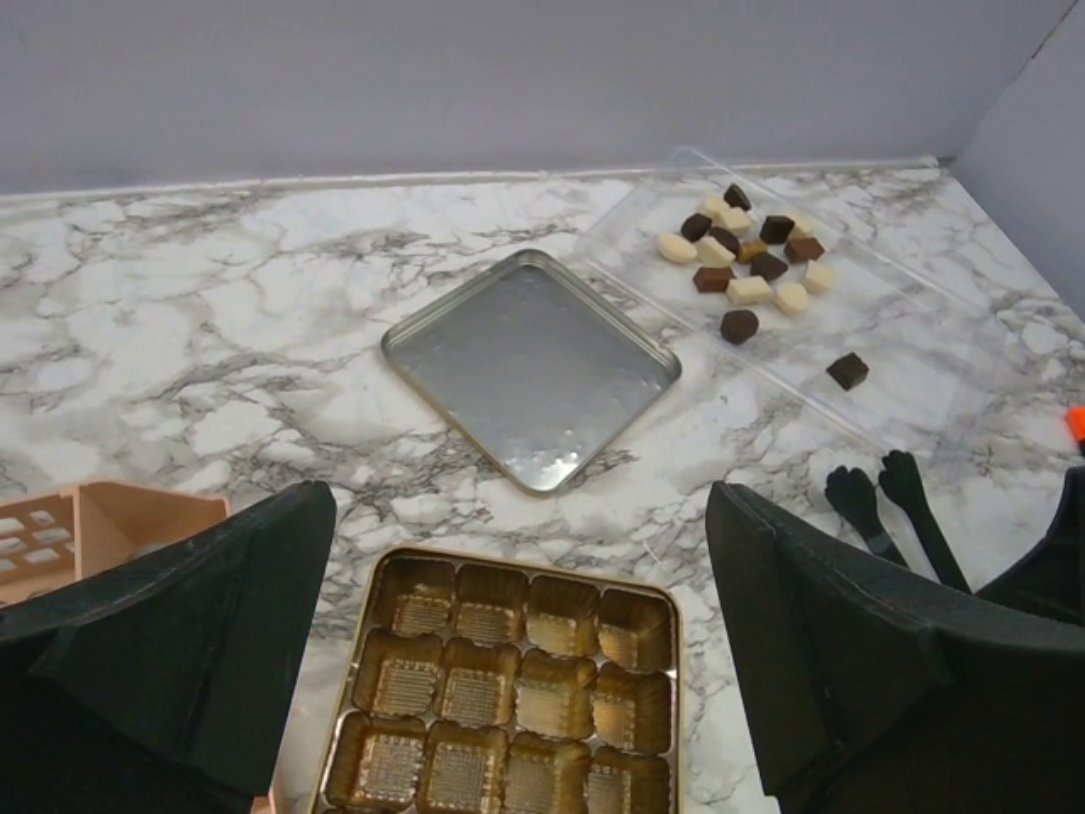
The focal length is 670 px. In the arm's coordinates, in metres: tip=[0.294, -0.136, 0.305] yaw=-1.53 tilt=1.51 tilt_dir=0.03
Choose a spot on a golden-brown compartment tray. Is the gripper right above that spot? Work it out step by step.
Golden-brown compartment tray: at (511, 687)
Where the gripper would land: (454, 725)
Offset right in the picture: about 0.031 m
Offset up in the picture: about 0.024 m
Picture right, in the arm's axes = (cos(yaw), sin(yaw)) = (cos(-1.53), sin(-1.53)) = (0.041, -0.999)
Picture up, in the arm's axes = (-sin(yaw), cos(yaw)) = (0.999, 0.041)
Move = offset right * picture right + offset up * picture up = 0.031 * (0.041, -0.999) + 0.024 * (0.999, 0.041) = (0.025, -0.030) m
New position = tip + move = (0.294, -0.136) + (0.025, -0.030) = (0.319, -0.166) m
Distance to move = sqrt(0.025^2 + (-0.030)^2) = 0.039 m
Lined up (within 0.02 m)? 0.039 >= 0.02, so no
